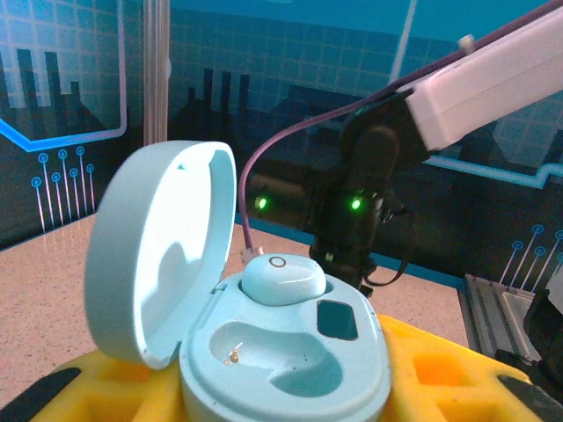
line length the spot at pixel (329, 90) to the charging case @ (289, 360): 651 millimetres
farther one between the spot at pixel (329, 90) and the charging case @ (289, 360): the spot at pixel (329, 90)
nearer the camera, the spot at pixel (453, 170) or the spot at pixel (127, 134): the spot at pixel (453, 170)
